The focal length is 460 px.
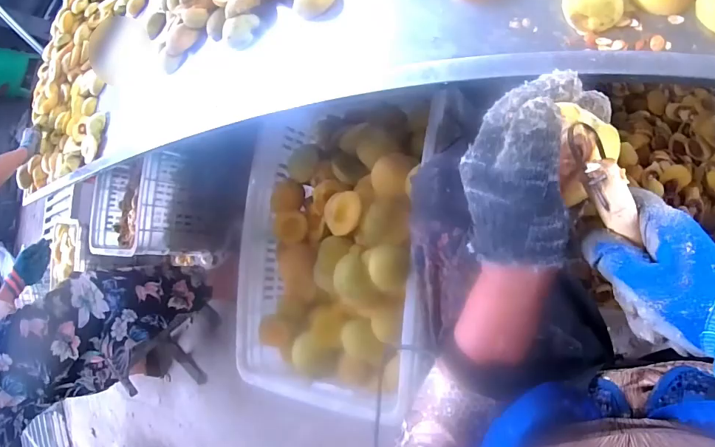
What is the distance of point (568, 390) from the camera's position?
0.27 m

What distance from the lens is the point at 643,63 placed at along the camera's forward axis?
1.043 ft

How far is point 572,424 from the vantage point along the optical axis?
0.27 m

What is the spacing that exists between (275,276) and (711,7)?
2.564 ft

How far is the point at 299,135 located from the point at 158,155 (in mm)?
502

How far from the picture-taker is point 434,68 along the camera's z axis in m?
0.43

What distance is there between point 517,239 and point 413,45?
13.69 inches

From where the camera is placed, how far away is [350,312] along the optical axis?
2.288 feet

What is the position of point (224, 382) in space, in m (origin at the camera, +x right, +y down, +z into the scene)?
(-0.430, 0.442, 1.286)

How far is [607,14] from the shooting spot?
1.205 feet

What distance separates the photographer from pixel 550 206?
0.748 feet

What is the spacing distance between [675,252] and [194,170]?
3.876 ft

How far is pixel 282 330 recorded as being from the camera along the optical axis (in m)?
0.83

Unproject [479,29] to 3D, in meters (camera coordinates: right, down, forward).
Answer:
(0.117, -0.219, 0.464)

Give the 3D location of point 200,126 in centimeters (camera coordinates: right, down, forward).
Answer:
(-27.2, -16.3, 71.7)

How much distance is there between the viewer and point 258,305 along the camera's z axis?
81.8 centimetres
